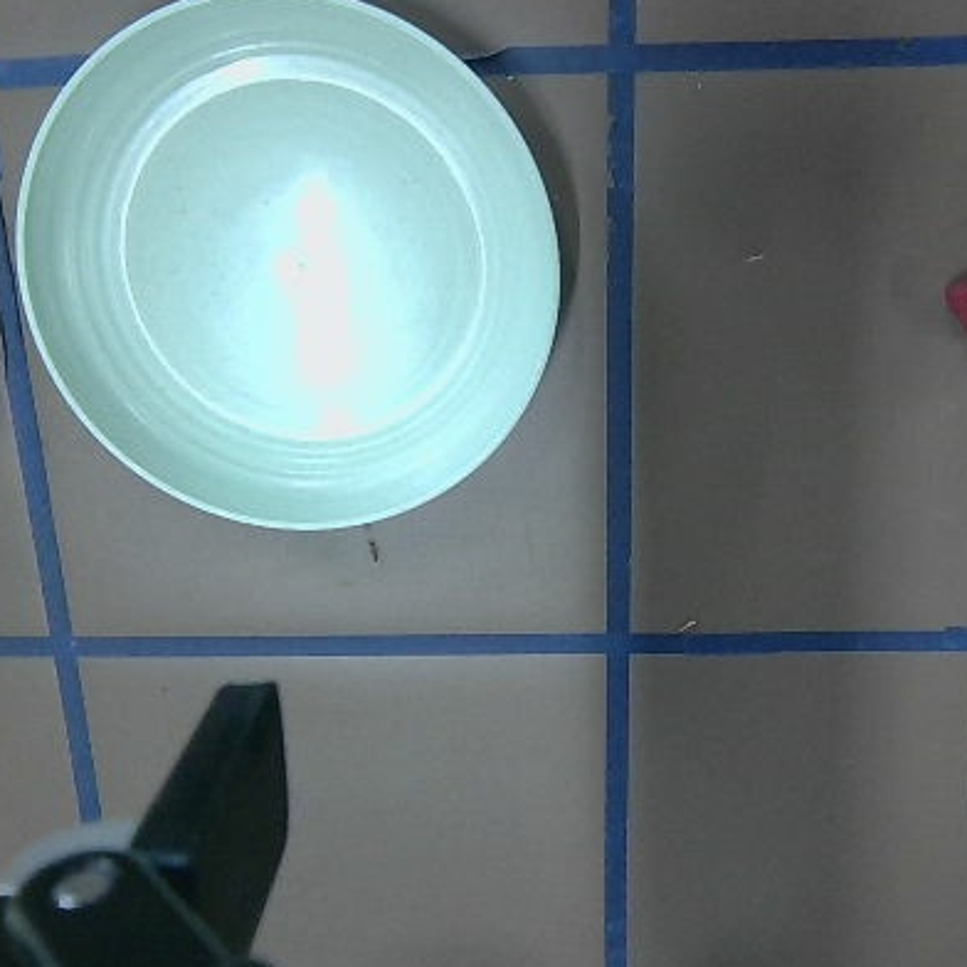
Is the plate seen at [287, 245] less than 60 cm away from the gripper tips or not? (Y/N)
Answer:
Y
